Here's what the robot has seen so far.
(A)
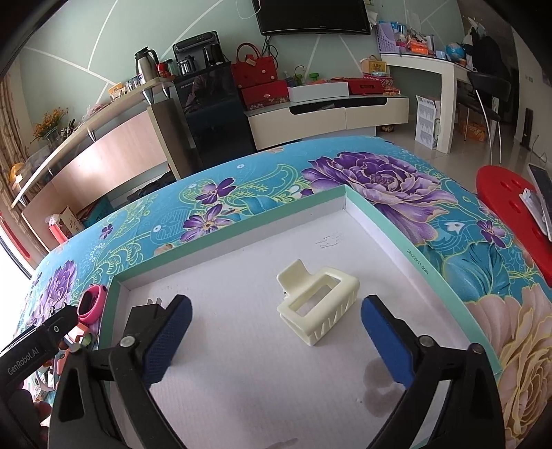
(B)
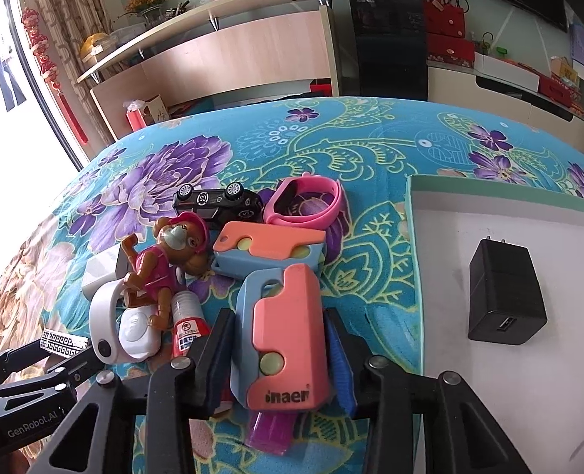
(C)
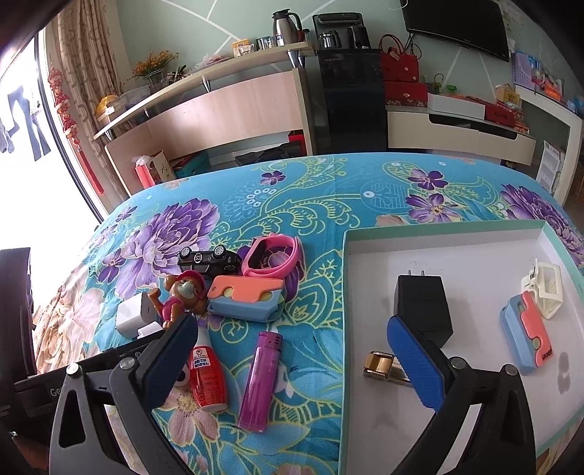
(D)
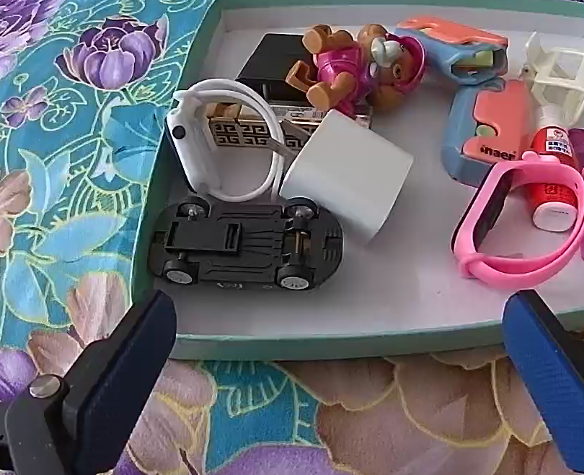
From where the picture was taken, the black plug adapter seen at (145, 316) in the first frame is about 5.9 inches away.
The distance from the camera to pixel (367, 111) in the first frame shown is 47.3 inches.
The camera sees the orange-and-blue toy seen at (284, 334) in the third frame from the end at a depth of 3.8 inches.
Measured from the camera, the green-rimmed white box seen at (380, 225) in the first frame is 6.9 inches away.
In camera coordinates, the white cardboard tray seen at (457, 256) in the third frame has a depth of 7.2 inches.
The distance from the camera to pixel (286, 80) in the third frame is 40.2 inches.
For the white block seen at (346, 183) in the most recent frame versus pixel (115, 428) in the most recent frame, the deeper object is the white block seen at (346, 183) in the most recent frame.
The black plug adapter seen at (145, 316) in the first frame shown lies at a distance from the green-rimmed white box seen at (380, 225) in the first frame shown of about 8.8 inches.
